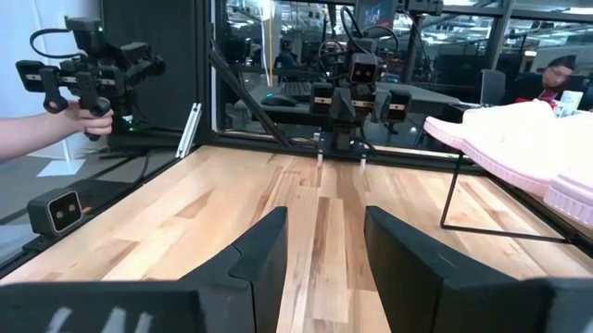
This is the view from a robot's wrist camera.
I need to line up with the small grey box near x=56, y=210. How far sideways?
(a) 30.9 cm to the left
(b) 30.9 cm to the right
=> a
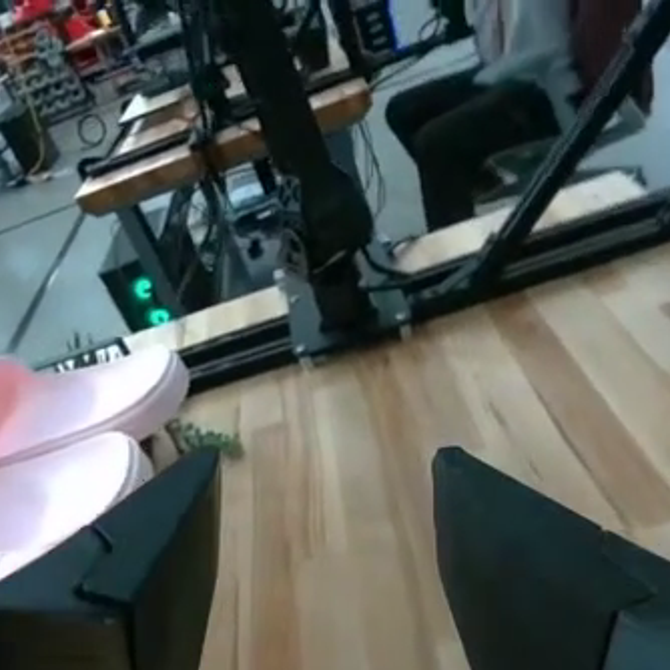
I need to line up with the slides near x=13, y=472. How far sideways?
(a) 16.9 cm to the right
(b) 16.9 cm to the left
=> b
